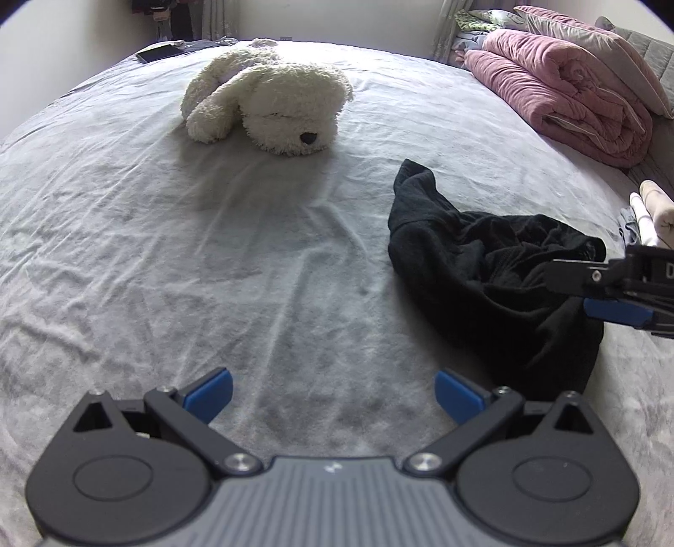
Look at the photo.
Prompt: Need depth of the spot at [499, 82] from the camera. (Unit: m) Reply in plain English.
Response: The camera is 0.726 meters from the spot at [499, 82].

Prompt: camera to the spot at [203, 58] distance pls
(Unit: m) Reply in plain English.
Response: The camera is 0.735 meters from the spot at [203, 58].

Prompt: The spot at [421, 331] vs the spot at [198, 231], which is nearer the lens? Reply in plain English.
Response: Looks like the spot at [421, 331].

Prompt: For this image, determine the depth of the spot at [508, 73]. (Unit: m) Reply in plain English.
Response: It's roughly 0.674 meters from the lens.

